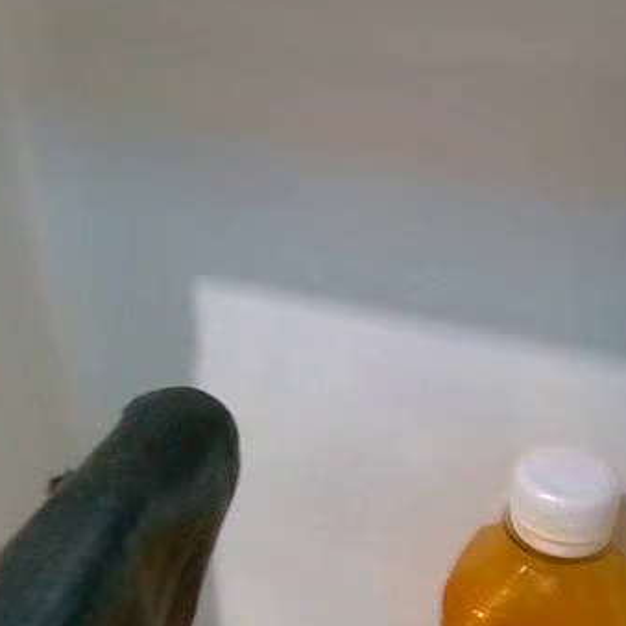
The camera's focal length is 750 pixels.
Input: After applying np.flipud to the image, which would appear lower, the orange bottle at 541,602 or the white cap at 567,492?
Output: the white cap
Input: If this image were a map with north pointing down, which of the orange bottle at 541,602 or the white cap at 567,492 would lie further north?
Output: the orange bottle
